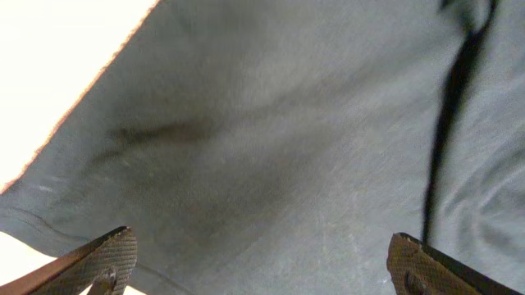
**Which side would I find the fabric seen at (x=241, y=143) on relative to my fingers, left or right?**
left

**Along the approach vector, what's the offset from the TCP to the fabric seen at (x=241, y=143)?**
0.096 m

